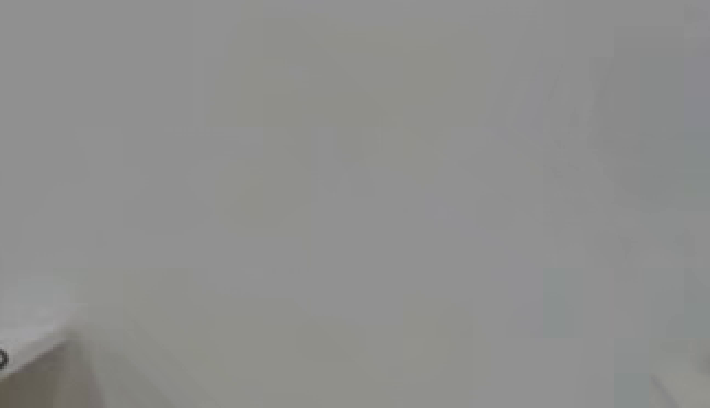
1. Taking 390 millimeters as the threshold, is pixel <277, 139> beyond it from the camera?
yes
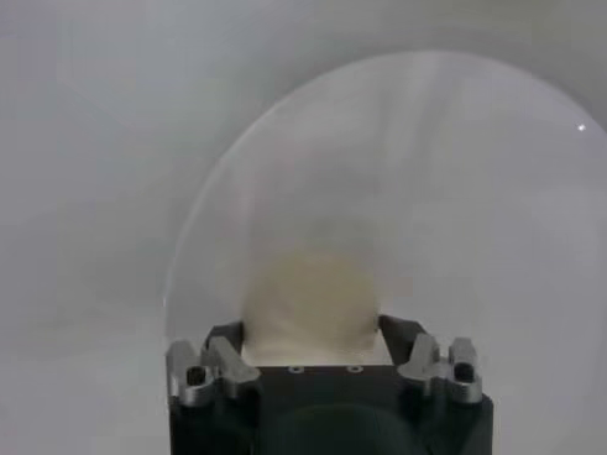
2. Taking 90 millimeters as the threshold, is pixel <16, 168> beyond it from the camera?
yes
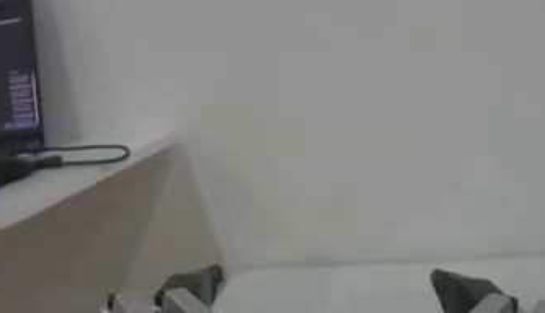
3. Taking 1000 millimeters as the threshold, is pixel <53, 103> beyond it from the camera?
no
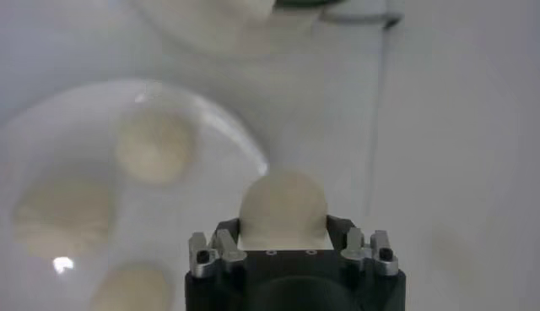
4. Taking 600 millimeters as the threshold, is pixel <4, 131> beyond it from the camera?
no
